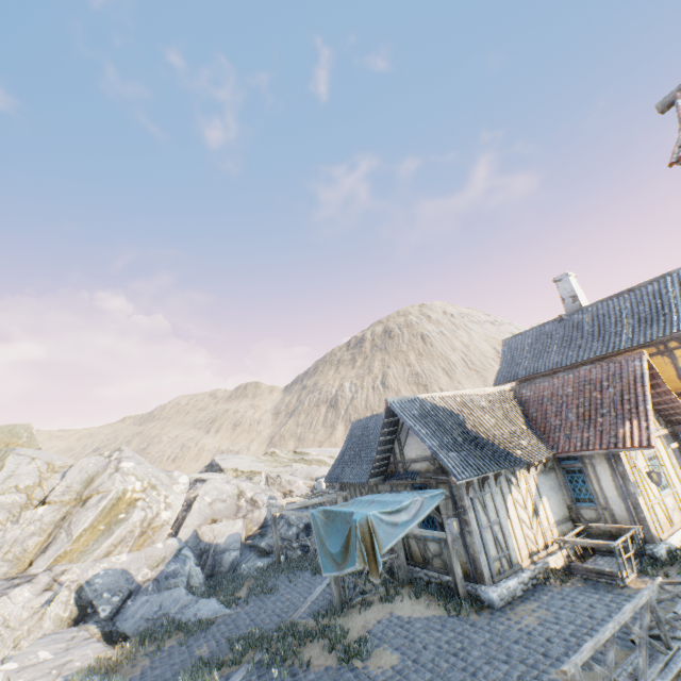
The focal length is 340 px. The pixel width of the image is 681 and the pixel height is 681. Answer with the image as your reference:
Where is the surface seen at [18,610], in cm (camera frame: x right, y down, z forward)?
(-1222, 1024, 1293)

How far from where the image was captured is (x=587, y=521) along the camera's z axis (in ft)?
40.2

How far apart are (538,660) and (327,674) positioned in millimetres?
4728

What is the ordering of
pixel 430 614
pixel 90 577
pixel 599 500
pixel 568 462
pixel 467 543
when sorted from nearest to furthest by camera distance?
1. pixel 430 614
2. pixel 467 543
3. pixel 599 500
4. pixel 568 462
5. pixel 90 577

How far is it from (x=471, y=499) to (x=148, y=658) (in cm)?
1101

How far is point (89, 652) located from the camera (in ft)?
35.1

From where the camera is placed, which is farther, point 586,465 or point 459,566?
point 586,465

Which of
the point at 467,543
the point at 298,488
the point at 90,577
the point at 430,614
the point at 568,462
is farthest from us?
the point at 298,488

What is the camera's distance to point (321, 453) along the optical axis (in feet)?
117

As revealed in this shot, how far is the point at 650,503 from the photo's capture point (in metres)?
11.3

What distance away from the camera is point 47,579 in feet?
45.8

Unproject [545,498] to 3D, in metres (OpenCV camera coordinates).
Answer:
(7.49, 5.78, 12.45)

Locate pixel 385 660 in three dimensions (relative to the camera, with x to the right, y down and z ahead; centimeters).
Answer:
(108, 764, 814)

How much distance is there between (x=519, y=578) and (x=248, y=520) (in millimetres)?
15726

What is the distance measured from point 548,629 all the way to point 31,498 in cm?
2449

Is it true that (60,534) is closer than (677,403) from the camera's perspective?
No

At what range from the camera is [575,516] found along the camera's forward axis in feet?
41.4

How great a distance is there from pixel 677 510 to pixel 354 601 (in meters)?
11.7

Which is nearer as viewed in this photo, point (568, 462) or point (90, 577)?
point (568, 462)

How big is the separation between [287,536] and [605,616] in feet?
49.4

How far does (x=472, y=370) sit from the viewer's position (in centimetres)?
7944

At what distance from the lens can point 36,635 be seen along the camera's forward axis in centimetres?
1245

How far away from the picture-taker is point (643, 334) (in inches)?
598
